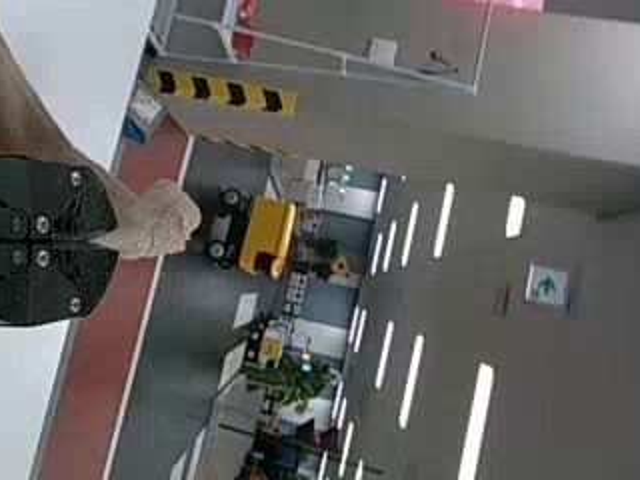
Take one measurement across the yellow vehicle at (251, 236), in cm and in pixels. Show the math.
True size ≈ 71.1 cm
Opposite edges: (244, 269), (260, 197)
Apparent size = √((260 - 244)² + (269 - 197)²) = 74 px
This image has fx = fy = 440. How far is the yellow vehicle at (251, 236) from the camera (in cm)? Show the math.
Depth = focal length × true size / apparent size = 440 × 71.1 / 74 = 422.8 cm
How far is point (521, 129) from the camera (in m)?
1.99
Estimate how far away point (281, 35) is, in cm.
221.9
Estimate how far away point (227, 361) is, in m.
6.70
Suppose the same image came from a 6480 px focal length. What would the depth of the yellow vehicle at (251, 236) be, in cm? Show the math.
Depth = focal length × true size / apparent size = 6480 × 71.1 / 74 = 6226.1 cm
